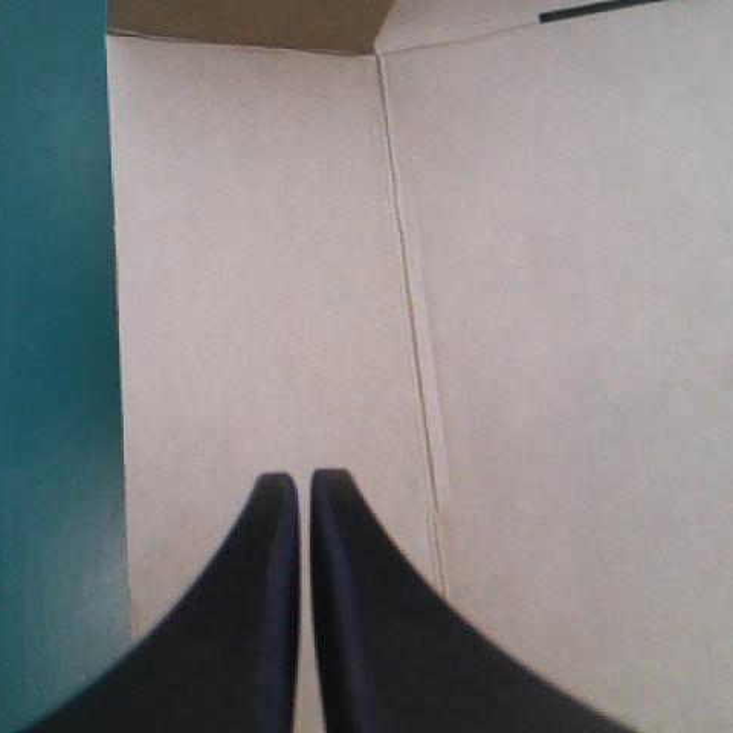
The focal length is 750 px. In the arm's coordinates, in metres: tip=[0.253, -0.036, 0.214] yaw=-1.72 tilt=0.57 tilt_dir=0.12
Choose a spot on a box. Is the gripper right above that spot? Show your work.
Box: pixel (257, 306)
Spot straight below the gripper: (374, 496)
Error right in the image ≈ -0.040 m
Error up in the image ≈ 0.069 m
Image right, in the arm's axes = (cos(yaw), sin(yaw)) = (cos(-1.72), sin(-1.72)) = (-0.149, -0.989)
Image up, in the arm's axes = (-sin(yaw), cos(yaw)) = (0.989, -0.149)
Move = error right × image right + error up × image up = -0.040 × (-0.149, -0.989) + 0.069 × (0.989, -0.149) = (0.074, 0.029) m
New position = tip + move = (0.253, -0.036) + (0.074, 0.029) = (0.327, -0.007) m
Length of the move = √(0.074² + 0.029²) = 0.079 m
Lined up (within 0.02 m)? 0.079 ≥ 0.02, so no
